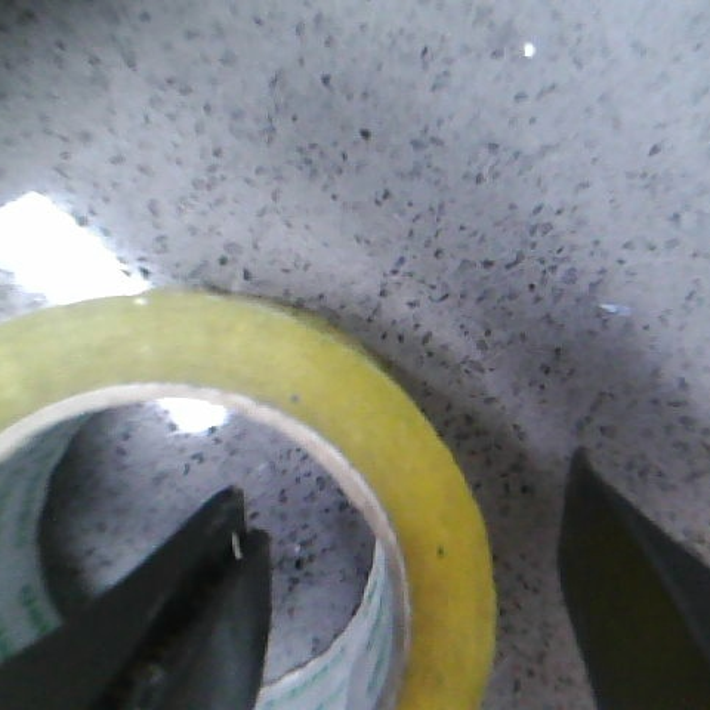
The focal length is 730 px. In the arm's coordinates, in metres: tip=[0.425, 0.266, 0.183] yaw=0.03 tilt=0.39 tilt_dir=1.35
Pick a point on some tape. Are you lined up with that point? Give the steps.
Tape: at (11, 395)
Spot straight below the gripper: (412, 531)
Offset right in the image ~ -0.062 m
Offset up in the image ~ 0.025 m
Image right, in the arm's axes = (cos(yaw), sin(yaw)) = (cos(0.03), sin(0.03)) = (1.000, 0.030)
Image up, in the arm's axes = (-sin(yaw), cos(yaw)) = (-0.030, 1.000)
Move = offset right * image right + offset up * image up = -0.062 * (1.000, 0.030) + 0.025 * (-0.030, 1.000) = (-0.063, 0.023) m
Goal = tip + move = (0.425, 0.266) + (-0.063, 0.023) = (0.362, 0.289) m
Distance to move = sqrt((-0.063)**2 + 0.023**2) = 0.067 m
Lined up (within 0.02 m)? 0.067 >= 0.02, so no
